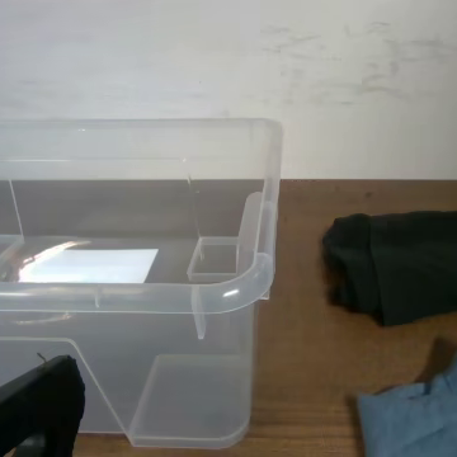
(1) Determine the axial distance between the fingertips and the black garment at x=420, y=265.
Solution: 23.7 cm
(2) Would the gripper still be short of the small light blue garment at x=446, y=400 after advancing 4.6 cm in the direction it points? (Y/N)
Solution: Y
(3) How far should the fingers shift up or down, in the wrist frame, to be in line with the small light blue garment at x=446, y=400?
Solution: down: 13.0 cm
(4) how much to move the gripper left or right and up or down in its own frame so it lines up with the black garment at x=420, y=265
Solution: right: 12.2 cm, down: 10.6 cm
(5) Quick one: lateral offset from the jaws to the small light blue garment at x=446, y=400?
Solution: right: 10.3 cm
